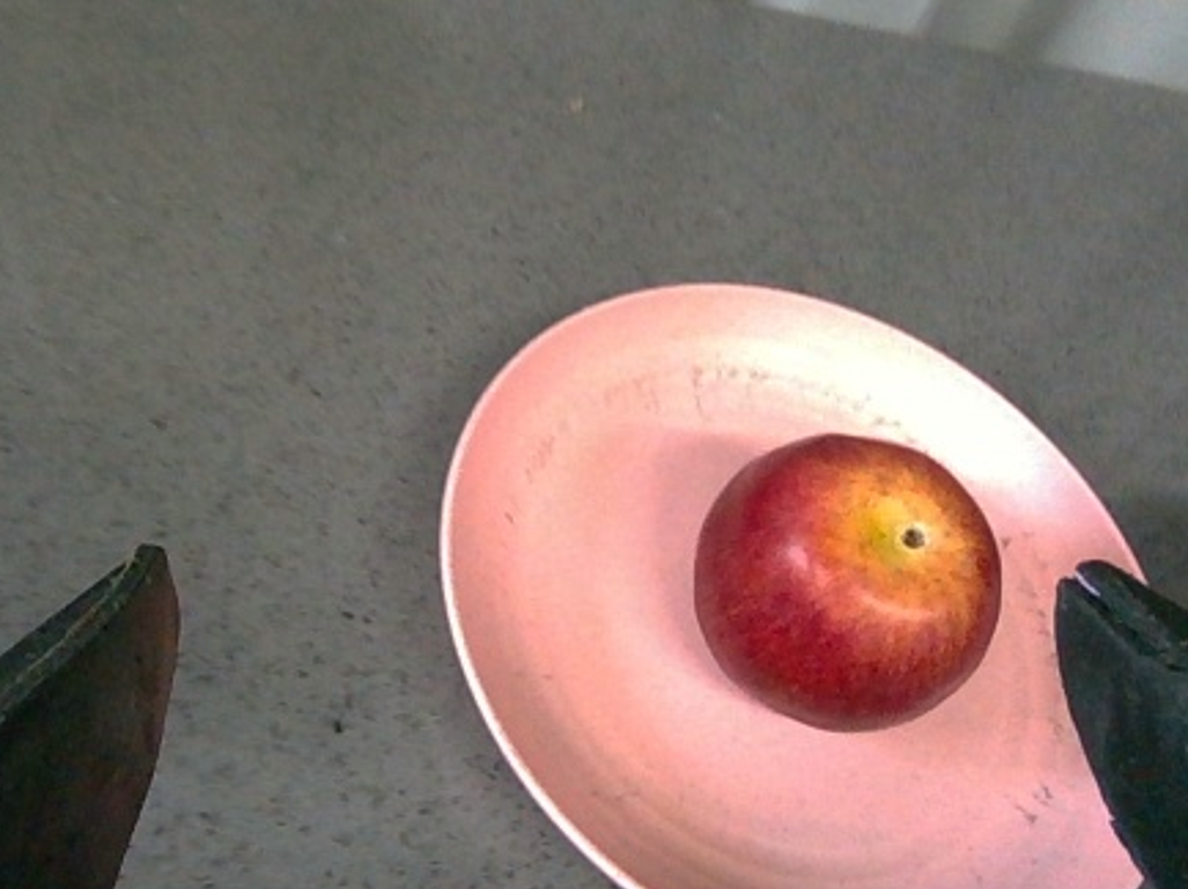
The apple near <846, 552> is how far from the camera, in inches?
Somewhere near 10.9 in.

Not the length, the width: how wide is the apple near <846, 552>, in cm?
7.9 cm or so.

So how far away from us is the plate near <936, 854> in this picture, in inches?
Around 11.7 in.

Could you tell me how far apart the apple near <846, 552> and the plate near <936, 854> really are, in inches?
My estimate is 3.7 in.

